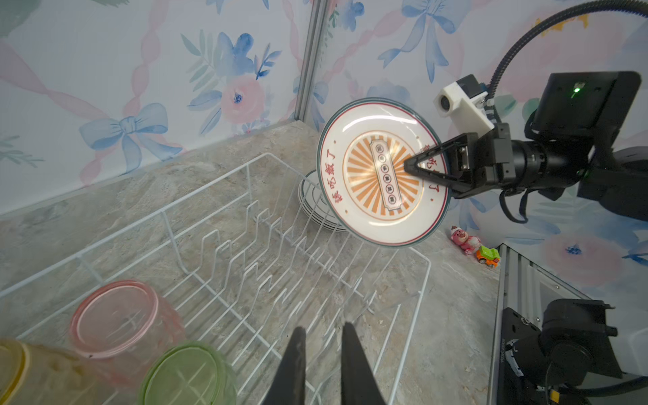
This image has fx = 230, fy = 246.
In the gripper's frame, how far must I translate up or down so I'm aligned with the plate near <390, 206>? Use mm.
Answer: Down 39 mm
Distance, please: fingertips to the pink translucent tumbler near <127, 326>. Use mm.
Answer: 206 mm
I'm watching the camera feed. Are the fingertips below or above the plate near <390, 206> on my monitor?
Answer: Below
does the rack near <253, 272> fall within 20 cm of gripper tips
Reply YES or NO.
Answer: NO
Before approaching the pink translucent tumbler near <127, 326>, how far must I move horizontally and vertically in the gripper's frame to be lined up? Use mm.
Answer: Left 168 mm; down 91 mm
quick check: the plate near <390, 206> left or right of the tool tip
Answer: Right
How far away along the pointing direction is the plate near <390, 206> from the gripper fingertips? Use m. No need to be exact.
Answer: 0.19 m
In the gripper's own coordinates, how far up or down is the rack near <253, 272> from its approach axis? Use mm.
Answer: Down 175 mm
